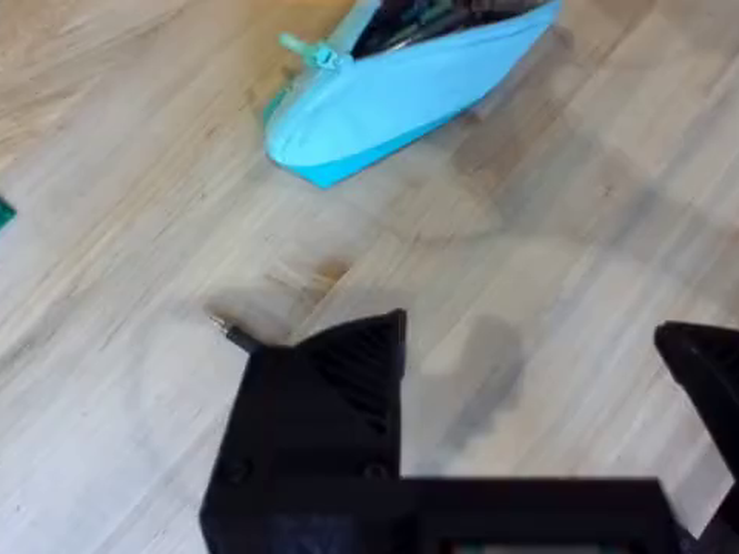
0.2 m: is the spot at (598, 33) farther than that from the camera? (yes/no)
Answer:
yes
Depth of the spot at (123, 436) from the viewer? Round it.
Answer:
about 0.40 m
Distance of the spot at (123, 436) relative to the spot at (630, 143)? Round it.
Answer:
about 0.46 m
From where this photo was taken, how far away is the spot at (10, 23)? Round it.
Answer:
about 0.43 m
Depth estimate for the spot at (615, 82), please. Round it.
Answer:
about 0.48 m
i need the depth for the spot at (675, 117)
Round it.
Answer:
about 0.48 m
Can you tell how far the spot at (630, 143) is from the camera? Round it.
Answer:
about 0.47 m
